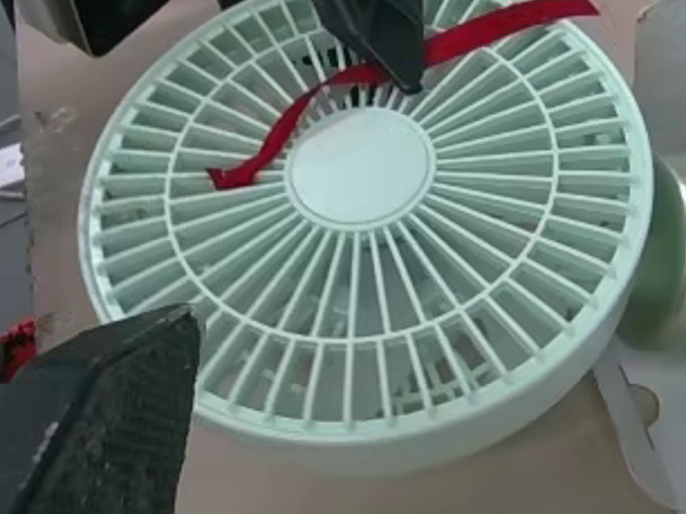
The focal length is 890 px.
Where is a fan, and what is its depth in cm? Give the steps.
Pixel: (415, 279)
Opposite edges: (84, 196), (630, 273)
Size in pixels = sqrt((630 - 84)**2 + (273 - 196)**2) = 551 px
Real size ~ 13.9 cm
Distance from the camera = focal length * real size / size in pixels = 890 * 13.9 / 551 = 22.5 cm
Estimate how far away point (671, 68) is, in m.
0.29
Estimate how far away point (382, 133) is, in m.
0.24
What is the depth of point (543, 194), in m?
0.22
